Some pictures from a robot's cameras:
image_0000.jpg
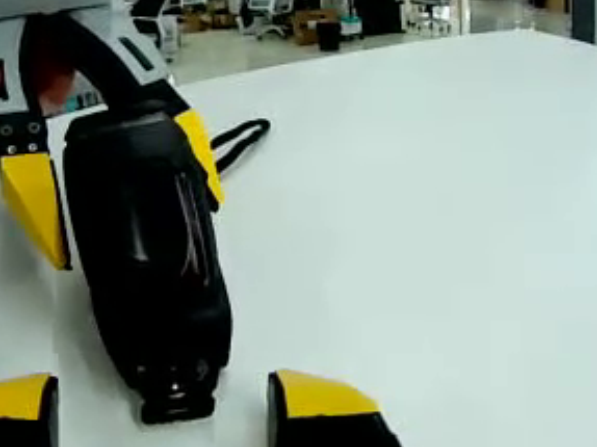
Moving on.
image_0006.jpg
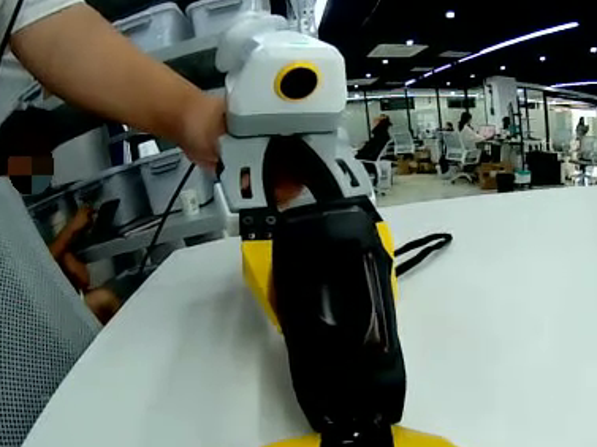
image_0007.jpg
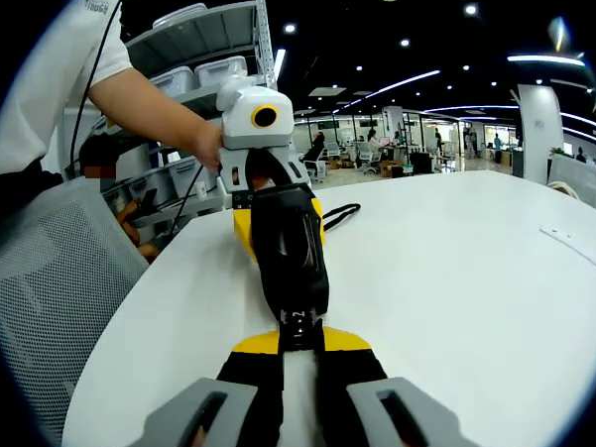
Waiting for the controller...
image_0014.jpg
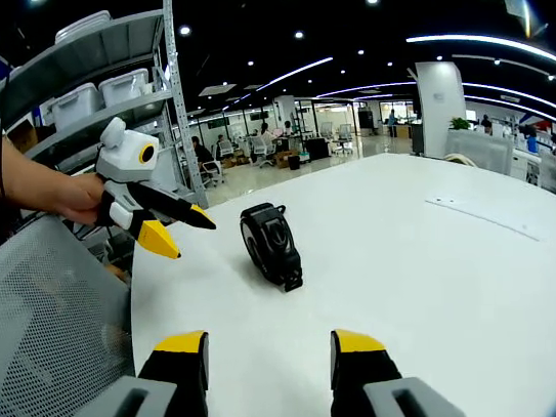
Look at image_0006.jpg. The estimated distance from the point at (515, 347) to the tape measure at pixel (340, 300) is 109 millimeters.
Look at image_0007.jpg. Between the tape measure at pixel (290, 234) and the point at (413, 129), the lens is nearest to the tape measure at pixel (290, 234).
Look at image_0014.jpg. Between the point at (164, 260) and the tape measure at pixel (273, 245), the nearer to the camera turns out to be the tape measure at pixel (273, 245).
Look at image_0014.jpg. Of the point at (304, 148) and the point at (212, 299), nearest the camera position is the point at (212, 299).
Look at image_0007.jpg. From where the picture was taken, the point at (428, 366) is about 79 millimeters away.
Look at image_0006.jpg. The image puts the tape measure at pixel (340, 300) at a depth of 111 millimeters.
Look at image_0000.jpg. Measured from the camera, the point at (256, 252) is 213 millimeters away.
